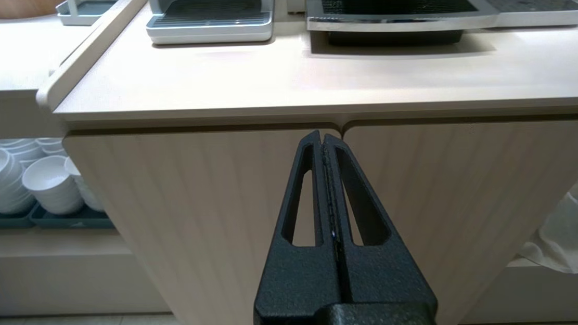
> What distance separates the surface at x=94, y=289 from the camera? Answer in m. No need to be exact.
1.00
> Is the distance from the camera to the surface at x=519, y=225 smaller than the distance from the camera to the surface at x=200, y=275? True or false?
true
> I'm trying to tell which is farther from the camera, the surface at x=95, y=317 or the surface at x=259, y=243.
surface at x=95, y=317
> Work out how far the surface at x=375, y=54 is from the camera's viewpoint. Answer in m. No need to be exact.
0.55
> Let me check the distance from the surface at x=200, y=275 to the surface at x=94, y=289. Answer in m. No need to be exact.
0.47
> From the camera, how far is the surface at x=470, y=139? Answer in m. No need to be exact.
0.49
